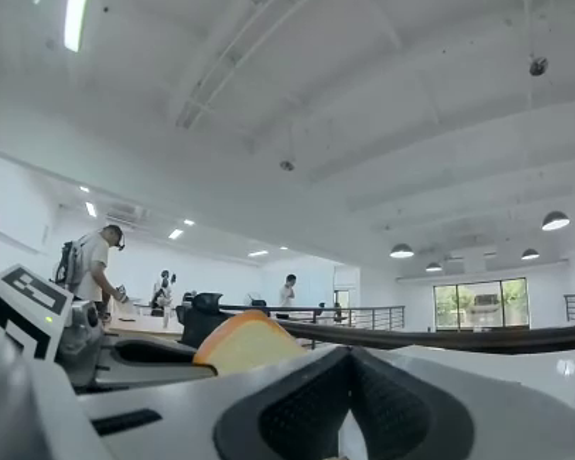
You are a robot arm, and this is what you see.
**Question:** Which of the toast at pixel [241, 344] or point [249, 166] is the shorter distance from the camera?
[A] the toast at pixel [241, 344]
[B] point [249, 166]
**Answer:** A

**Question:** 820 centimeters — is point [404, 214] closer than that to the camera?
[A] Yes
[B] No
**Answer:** A

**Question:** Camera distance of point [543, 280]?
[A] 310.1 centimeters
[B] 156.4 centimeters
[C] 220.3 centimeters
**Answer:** A

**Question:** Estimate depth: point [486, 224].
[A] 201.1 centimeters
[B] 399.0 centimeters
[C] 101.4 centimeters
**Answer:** B

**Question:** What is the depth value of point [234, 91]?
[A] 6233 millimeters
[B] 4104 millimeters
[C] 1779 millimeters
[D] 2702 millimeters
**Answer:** D

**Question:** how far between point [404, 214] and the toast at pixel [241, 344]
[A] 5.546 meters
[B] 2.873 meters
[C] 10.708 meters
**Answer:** A

